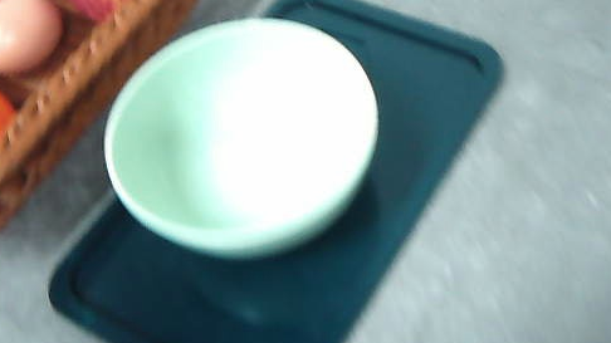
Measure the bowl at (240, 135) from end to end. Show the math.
True size ≈ 13.3 cm
Edges: (119, 94), (364, 175)
Apparent size = √((364 − 119)² + (175 − 94)²) = 258 px
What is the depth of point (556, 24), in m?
0.36
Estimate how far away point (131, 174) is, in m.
0.28
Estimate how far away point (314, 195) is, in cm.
31.3
